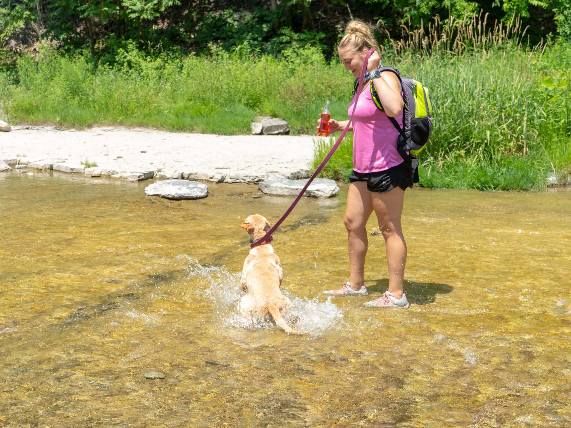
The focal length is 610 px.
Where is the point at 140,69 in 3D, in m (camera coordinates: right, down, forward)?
(-4.41, -4.41, 18.75)

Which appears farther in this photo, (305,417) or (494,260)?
(494,260)

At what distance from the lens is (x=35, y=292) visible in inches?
188

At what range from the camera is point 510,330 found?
4.07 m

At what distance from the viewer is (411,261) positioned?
5.82 metres

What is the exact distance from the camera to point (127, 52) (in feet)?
73.4

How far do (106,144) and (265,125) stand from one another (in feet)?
11.9

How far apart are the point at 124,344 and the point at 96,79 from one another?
14618 millimetres

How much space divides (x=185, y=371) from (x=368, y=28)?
101 inches

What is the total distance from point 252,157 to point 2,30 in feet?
52.2

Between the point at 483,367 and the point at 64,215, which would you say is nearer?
the point at 483,367

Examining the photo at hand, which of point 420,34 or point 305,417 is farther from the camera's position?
point 420,34

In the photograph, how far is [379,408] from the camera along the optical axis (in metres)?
3.06

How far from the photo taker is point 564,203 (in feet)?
27.9

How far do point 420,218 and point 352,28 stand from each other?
3781 millimetres

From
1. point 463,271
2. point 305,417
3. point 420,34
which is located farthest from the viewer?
point 420,34

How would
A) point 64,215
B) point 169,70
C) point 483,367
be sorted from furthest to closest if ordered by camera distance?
point 169,70 > point 64,215 > point 483,367

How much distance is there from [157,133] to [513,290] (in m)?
10.7

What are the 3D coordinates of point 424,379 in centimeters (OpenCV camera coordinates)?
(77, 92, 338)

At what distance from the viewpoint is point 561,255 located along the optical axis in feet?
19.1

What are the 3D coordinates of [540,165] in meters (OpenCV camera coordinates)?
(4.12, -0.78, 9.86)

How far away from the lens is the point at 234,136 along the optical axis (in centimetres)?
1384

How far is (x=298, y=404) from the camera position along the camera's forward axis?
3109 millimetres
